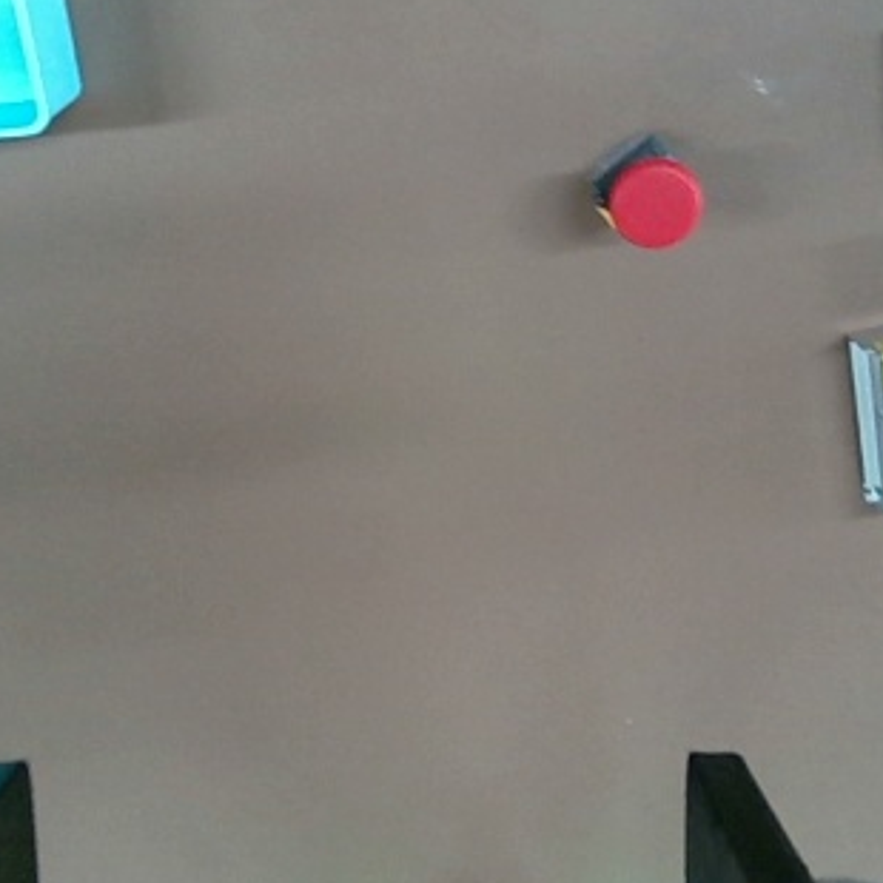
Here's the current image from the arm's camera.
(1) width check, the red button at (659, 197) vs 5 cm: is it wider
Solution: no
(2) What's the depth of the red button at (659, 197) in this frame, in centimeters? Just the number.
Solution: 46.4
